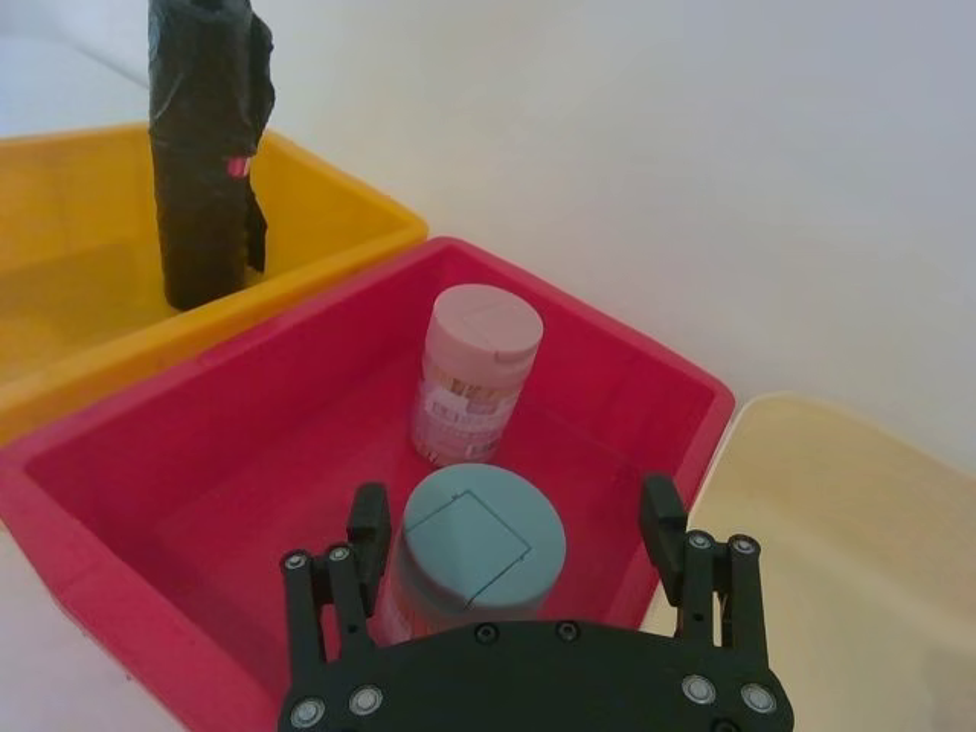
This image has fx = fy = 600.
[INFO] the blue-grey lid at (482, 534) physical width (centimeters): 4.8
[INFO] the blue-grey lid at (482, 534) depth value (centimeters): 17.4
